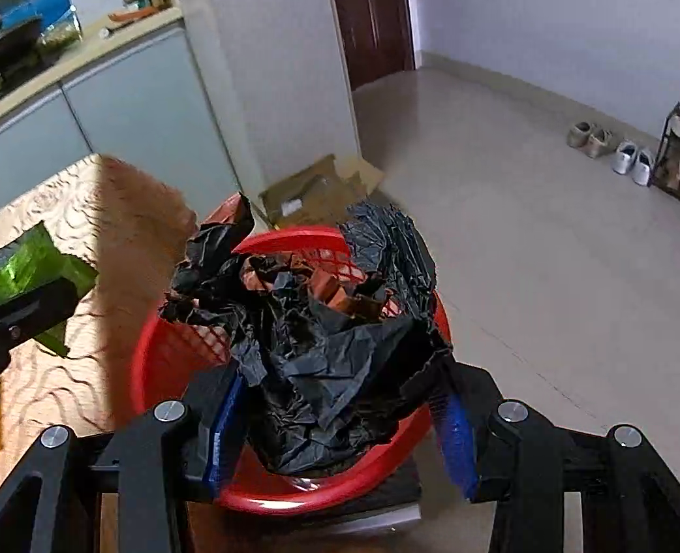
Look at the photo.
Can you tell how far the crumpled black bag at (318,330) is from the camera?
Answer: 0.099 m
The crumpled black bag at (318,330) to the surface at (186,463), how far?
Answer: 0.046 m
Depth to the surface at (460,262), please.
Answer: 1.113 m
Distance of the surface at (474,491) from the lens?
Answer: 0.066 m
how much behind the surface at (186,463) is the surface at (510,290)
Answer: 0.953 m
